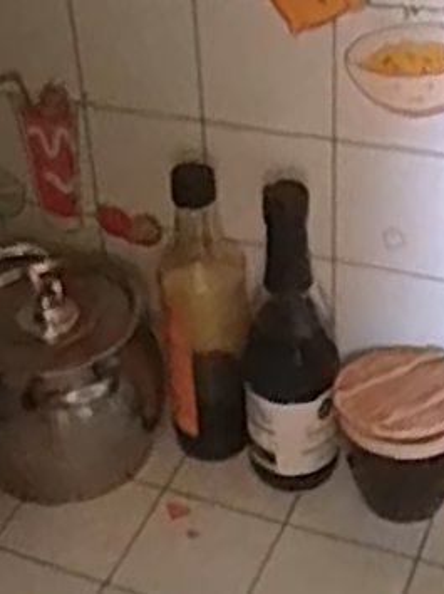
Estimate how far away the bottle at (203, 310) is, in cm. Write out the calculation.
Endpoints: (194, 160), (215, 460)
True size ≈ 22.6 cm
Apparent size = √((215 - 194)² + (460 - 160)²) = 301 px
Focal length ≈ 1130 px
Distance = focal length × true size / apparent size = 1130 × 22.6 / 301 = 84.8 cm
